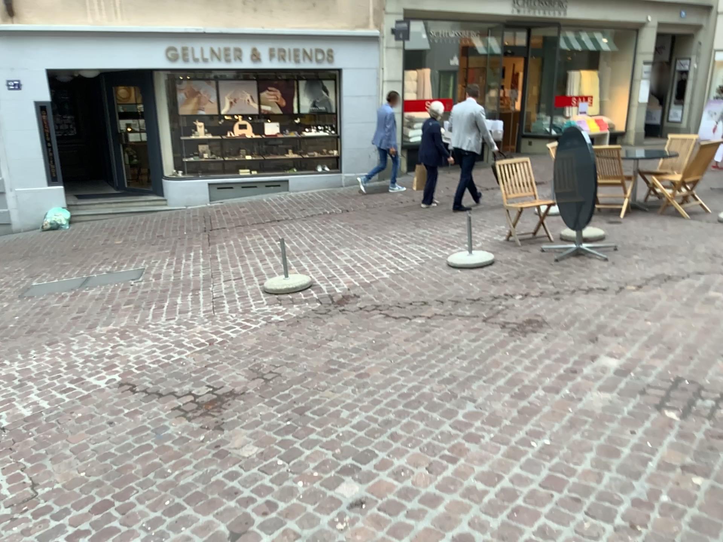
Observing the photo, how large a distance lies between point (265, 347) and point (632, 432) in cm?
241

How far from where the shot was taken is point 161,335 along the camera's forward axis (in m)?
4.64

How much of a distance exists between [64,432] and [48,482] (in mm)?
534

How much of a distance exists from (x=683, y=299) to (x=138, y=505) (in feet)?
12.4

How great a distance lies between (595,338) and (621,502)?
165 cm

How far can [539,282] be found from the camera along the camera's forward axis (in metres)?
4.94

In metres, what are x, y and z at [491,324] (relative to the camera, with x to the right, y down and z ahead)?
(0.94, 0.37, 4.11)

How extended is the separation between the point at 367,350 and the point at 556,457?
63.4 inches

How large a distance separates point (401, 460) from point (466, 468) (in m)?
0.28

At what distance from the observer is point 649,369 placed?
10.5ft

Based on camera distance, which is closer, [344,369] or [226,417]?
[226,417]

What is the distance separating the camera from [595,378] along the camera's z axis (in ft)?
10.4

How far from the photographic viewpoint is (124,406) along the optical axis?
3.45m

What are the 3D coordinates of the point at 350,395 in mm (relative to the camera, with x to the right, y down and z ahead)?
(-29, 681, 3264)

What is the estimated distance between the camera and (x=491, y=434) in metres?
2.71

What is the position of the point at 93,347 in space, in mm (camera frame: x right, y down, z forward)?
(-2019, 585, 4574)

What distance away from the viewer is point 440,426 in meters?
2.83

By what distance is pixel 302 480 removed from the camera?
252 centimetres

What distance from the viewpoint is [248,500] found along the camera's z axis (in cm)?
242
